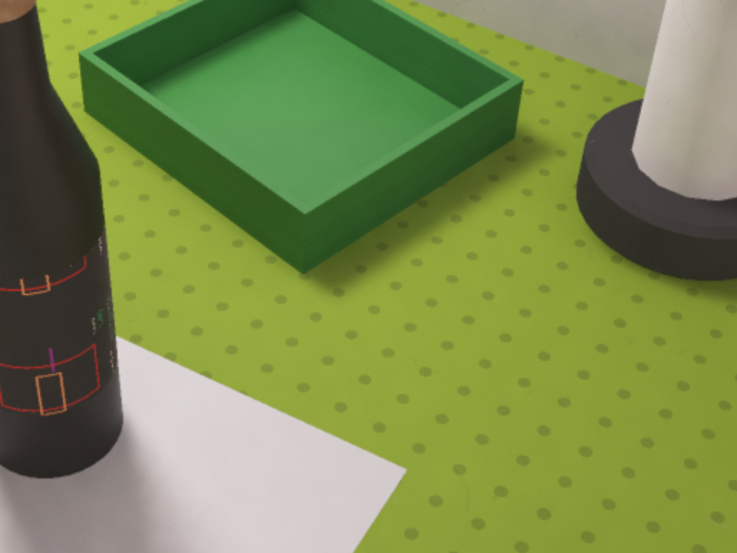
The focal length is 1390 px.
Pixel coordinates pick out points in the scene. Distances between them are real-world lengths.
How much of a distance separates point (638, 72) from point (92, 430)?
39.2 cm

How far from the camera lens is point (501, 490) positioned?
0.584 metres

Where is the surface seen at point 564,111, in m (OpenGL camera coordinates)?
(0.109, 0.092, -0.776)

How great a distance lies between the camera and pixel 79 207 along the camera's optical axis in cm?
48.9

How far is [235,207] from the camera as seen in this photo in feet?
2.247

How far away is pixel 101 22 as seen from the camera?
81.6 centimetres

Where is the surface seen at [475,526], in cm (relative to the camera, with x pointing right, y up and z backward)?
(4.3, -10.1, -57.1)

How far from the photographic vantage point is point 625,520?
57.7 centimetres

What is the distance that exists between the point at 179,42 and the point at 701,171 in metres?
0.296

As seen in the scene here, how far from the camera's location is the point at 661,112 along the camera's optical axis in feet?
2.157

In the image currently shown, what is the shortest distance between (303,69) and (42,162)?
1.089 ft

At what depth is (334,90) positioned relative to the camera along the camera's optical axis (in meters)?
0.773

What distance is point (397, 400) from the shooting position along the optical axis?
0.617m
